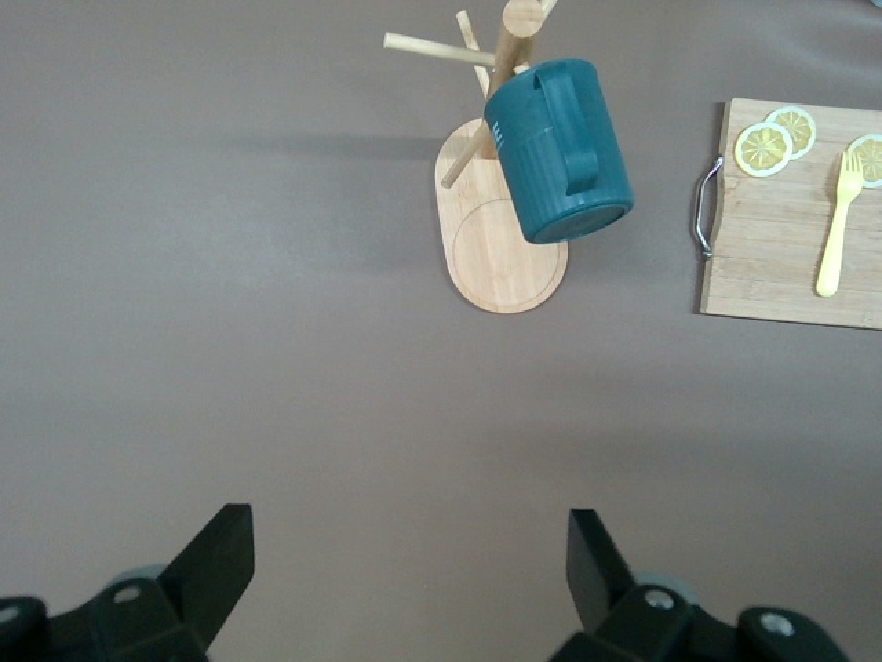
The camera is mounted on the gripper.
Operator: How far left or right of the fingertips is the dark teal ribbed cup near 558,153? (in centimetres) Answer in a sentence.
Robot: Seen from the wrist camera, the dark teal ribbed cup near 558,153 is offset from the fingertips by 7.9 centimeters right.
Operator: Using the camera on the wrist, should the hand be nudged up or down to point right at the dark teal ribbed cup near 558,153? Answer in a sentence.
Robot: For the jaws to point directly at the dark teal ribbed cup near 558,153, the camera frame direction is up.
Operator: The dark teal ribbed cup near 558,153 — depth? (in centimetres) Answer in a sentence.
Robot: Looking through the camera, the dark teal ribbed cup near 558,153 is about 32.3 centimeters away.
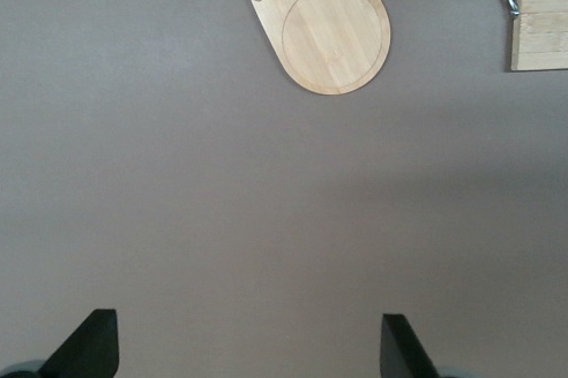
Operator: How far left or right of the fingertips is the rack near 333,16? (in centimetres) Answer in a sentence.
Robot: Seen from the wrist camera, the rack near 333,16 is offset from the fingertips by 7.4 centimeters right.
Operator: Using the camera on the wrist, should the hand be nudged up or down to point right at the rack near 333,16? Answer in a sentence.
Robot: For the jaws to point directly at the rack near 333,16, the camera frame direction is up.
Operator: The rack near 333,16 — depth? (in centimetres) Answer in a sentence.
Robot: Looking through the camera, the rack near 333,16 is about 52.9 centimeters away.
